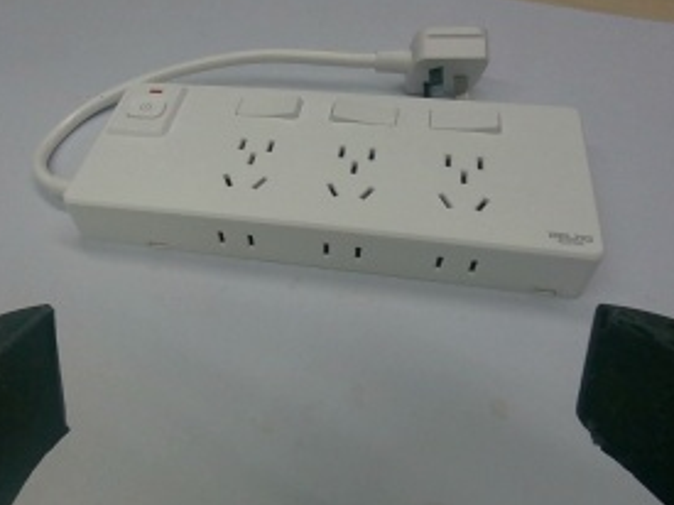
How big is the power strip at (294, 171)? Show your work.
Physical size ≈ 21.0 cm
Opposite edges: (92, 149), (594, 205)
Size in pixels = √((594 − 92)² + (205 − 149)²) = 505 px
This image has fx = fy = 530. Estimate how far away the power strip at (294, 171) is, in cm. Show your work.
Distance = focal length × physical size ÷ size in pixels = 530 × 21.0 ÷ 505 = 22.0 cm
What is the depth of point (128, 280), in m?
0.228
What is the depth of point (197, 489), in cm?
17.4
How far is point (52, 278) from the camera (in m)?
0.232
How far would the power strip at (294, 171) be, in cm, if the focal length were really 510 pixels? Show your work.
Distance = focal length × physical size ÷ size in pixels = 510 × 21.0 ÷ 505 = 21.2 cm
